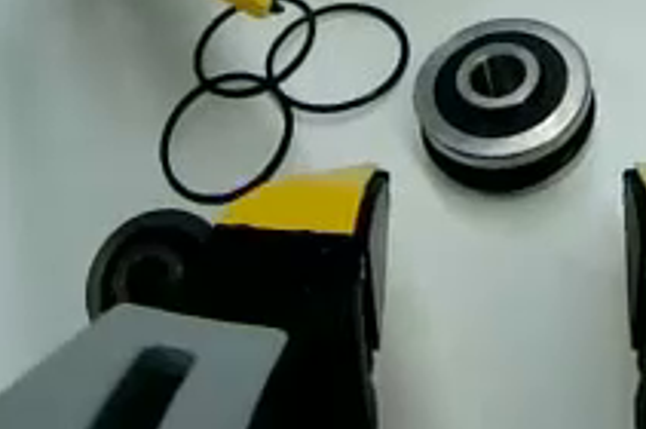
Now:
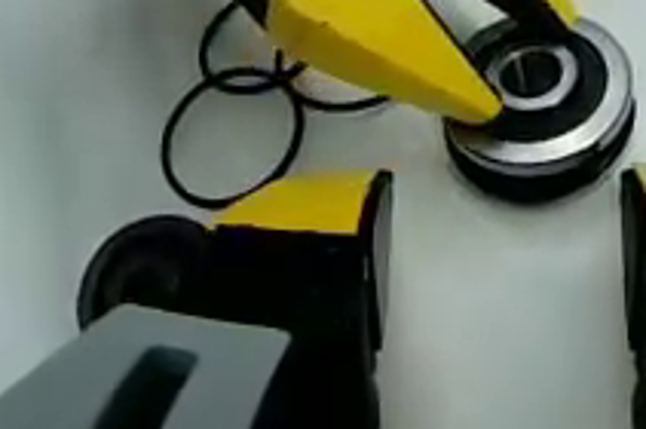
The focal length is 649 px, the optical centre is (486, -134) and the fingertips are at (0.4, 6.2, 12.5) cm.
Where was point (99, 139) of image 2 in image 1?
[100, 138]
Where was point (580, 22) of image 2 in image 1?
[541, 26]
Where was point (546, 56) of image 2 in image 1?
[511, 58]
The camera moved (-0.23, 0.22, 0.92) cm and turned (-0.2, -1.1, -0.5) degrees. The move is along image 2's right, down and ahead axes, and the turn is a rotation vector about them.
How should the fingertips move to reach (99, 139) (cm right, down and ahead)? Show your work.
Match in image 1: (100, 138)
Lens distortion: too large to triangulate
Estimated depth ~ 15.3 cm
Right of the camera ~ -11.3 cm
Down from the camera ~ 8.0 cm
From the fingertips = (right, down, depth) - fingertips = (-11.3, 8.0, 15.3) - (0.4, 6.2, 12.5) = (-11.7, 1.8, 2.8) cm
Between the fingers? no
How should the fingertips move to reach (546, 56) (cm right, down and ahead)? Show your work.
Match in image 1: (511, 58)
Lens distortion: too large to triangulate
Estimated depth ~ 13.3 cm
Right of the camera = (x - centre x) * depth / focal length = (546 - 486) * 13.3 / 649 = 1.2 cm
Down from the camera = (y - centre y) * depth / focal length = (56 - (-134)) * 13.3 / 649 = 3.9 cm
From the fingertips = (right, down, depth) - fingertips = (1.2, 3.9, 13.3) - (0.4, 6.2, 12.5) = (0.8, -2.3, 0.8) cm
Between the fingers? no
